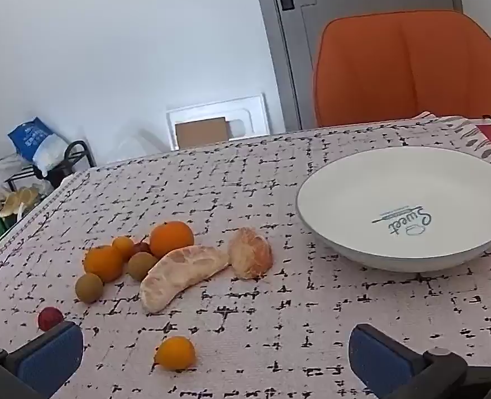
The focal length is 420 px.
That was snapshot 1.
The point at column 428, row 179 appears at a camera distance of 40.9 centimeters.
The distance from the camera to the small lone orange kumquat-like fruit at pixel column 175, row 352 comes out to 26.6 centimeters.
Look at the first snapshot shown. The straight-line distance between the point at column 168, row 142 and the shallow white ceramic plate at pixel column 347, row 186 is 167.9 centimeters.
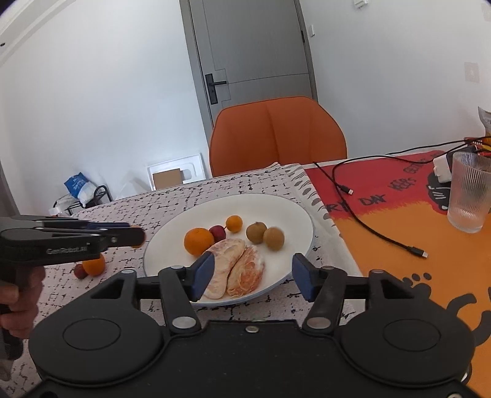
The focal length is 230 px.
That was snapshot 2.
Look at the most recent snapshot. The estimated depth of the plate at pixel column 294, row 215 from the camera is 28.9 centimeters.
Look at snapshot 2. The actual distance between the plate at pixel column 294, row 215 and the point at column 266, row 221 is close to 4.7 centimeters.
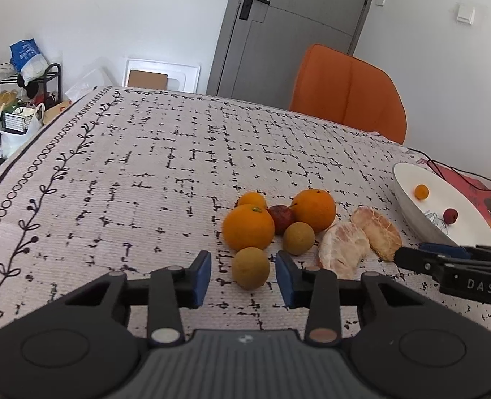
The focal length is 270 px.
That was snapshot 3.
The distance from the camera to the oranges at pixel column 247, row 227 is 18.8 centimeters.
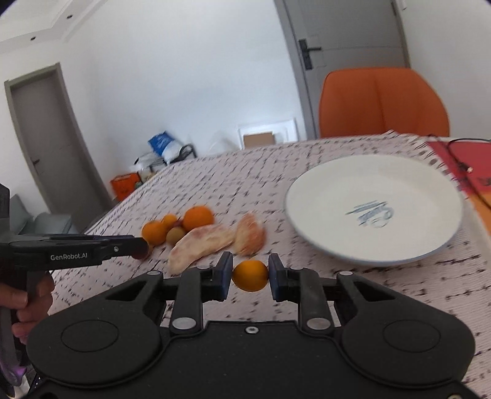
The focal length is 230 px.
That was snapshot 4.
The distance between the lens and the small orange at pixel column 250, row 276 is 11.6 centimeters.
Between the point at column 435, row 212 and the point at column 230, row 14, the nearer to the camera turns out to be the point at column 435, row 212.
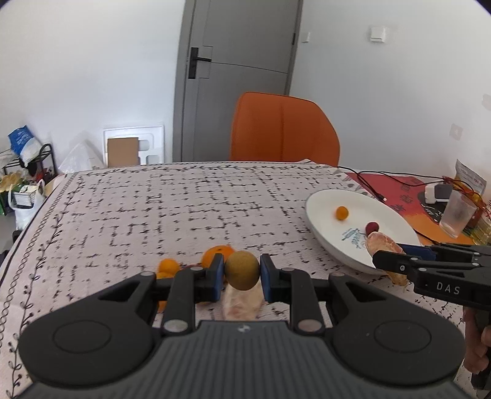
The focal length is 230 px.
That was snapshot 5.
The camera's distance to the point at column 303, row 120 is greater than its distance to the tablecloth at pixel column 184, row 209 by 50.0 centimeters.
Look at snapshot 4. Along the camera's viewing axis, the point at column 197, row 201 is 38.4 centimeters out.
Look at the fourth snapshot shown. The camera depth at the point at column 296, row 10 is 116.6 centimeters.
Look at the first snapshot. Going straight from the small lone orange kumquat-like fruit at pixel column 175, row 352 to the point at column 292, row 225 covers 19.3 centimeters.
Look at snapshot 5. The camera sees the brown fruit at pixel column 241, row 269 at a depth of 12.9 centimeters.
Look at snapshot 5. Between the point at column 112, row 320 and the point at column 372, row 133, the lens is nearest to the point at column 112, row 320.
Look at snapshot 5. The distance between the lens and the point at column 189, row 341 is 5.2 centimeters.
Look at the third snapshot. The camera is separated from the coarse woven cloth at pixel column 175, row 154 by 28.0 centimeters.
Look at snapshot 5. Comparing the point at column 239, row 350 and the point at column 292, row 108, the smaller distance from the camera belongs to the point at column 239, row 350.
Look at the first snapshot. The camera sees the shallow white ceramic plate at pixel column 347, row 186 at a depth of 42.3 centimeters.
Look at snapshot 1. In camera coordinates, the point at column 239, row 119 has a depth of 189.3 centimeters.
